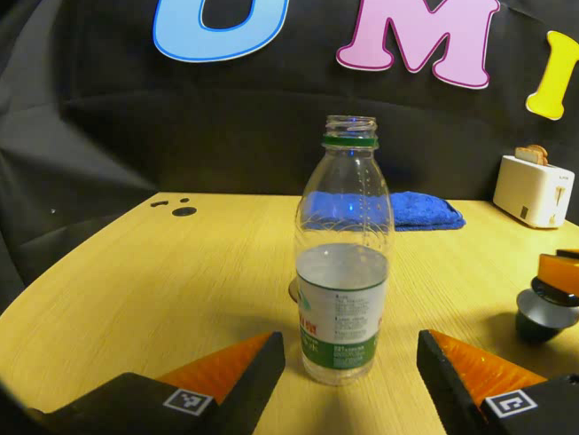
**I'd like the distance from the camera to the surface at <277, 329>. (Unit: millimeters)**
around 270 mm

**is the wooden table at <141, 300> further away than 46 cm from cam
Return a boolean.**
false

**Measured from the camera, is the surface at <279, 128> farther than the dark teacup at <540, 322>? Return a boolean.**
true

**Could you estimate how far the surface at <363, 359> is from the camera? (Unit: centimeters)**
around 18.4 cm

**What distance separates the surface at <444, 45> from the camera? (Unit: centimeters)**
around 40.9 cm

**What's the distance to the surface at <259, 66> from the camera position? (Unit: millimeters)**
around 467 mm

